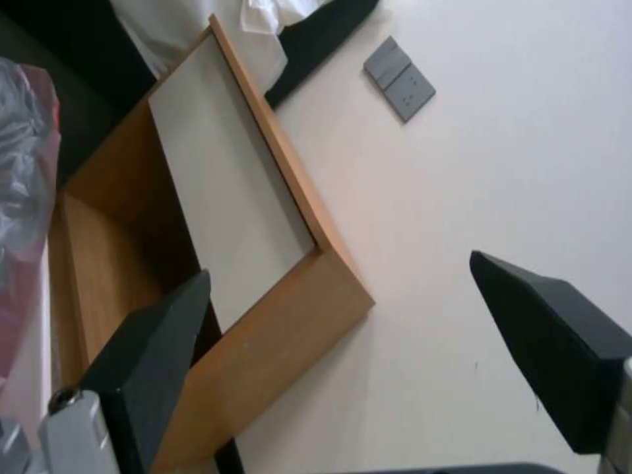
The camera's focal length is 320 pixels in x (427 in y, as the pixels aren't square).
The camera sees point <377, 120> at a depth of 77.5 centimeters.
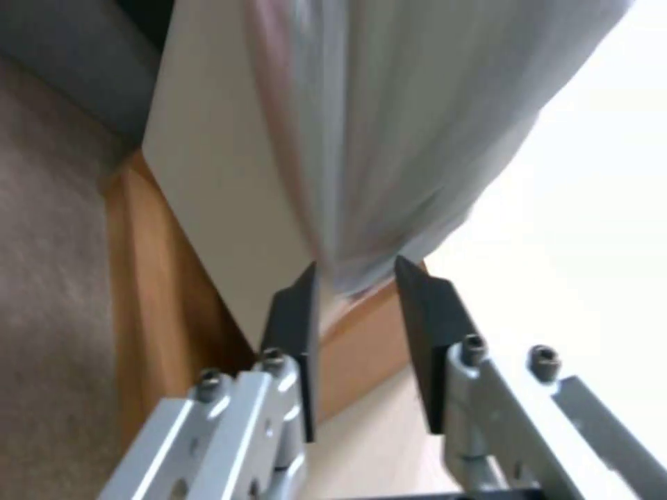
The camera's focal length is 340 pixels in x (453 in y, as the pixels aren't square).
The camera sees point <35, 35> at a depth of 51.4 centimeters.
